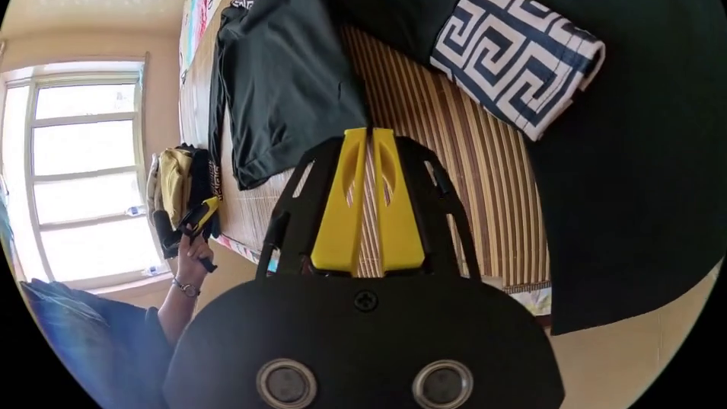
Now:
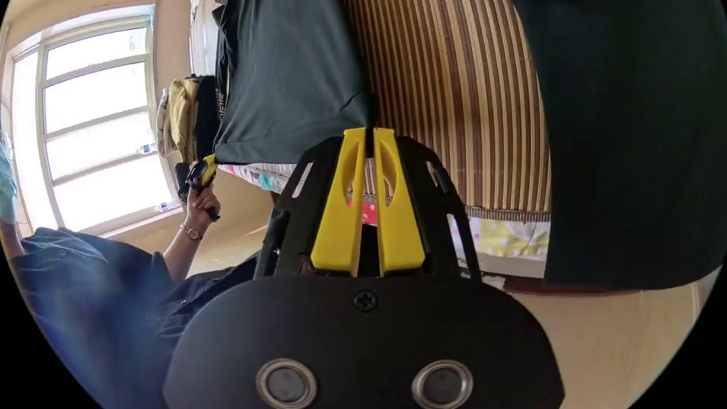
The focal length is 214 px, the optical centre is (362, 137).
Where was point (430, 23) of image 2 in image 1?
[437, 136]
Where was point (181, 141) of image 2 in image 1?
[175, 216]
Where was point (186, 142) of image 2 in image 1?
[180, 216]
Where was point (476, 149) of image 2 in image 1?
[483, 244]
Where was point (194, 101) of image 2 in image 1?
[187, 175]
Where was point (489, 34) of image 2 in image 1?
[491, 147]
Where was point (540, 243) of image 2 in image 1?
[544, 304]
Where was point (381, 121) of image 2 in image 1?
hidden
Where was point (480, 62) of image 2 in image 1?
[485, 172]
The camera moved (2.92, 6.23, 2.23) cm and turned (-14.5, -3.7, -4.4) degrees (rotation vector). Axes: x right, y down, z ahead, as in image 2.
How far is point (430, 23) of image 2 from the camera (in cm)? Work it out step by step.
Same point in image 1: (437, 136)
Lens distortion: too large to triangulate
Estimated depth: about 18.5 cm
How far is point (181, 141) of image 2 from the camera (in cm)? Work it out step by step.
Same point in image 1: (175, 216)
Lens distortion: too large to triangulate
Estimated depth: about 65.3 cm
